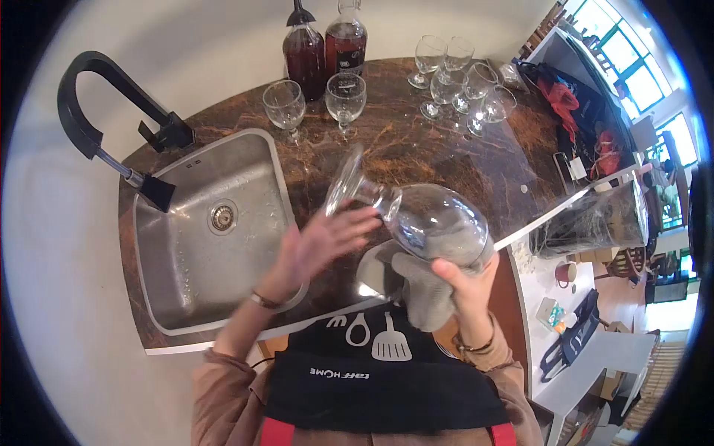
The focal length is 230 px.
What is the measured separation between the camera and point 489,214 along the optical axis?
0.495m

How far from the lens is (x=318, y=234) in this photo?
0.276 metres

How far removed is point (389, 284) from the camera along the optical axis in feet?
1.431

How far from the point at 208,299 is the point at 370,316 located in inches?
19.88

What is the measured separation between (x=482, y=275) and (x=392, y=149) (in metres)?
0.368

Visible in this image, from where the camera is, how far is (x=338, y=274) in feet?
1.448

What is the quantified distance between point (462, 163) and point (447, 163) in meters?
0.045

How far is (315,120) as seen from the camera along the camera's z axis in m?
0.506

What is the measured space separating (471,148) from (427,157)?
0.139m

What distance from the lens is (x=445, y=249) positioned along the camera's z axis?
0.193 meters

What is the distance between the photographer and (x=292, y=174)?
475mm

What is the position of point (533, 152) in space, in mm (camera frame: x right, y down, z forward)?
(567, -219, 548)

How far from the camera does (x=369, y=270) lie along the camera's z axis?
0.426 meters

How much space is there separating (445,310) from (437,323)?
2.3 cm

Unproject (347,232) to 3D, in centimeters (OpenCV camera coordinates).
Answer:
(-1.1, 1.5, 29.8)

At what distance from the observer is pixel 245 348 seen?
27.8cm

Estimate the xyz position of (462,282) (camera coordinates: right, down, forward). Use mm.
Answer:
(105, 61, 203)
